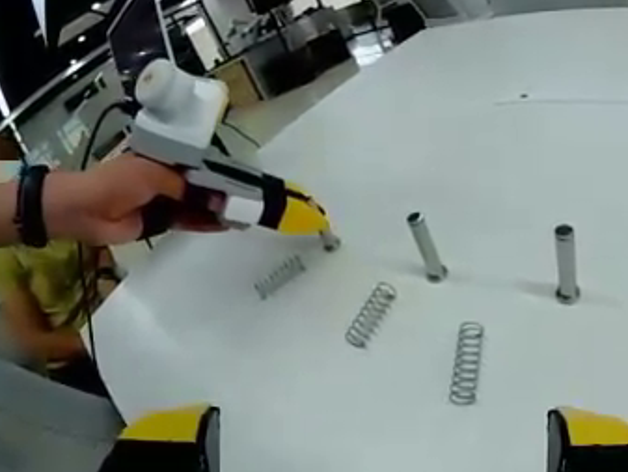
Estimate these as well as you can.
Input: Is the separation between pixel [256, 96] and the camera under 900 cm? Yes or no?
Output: yes
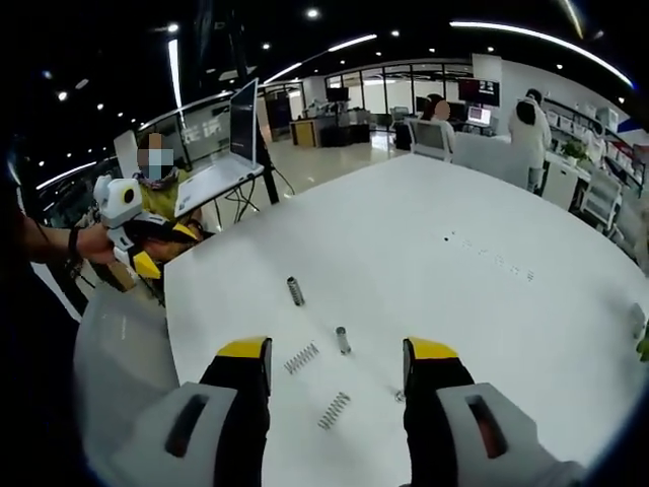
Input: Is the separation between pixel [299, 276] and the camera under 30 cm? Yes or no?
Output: no
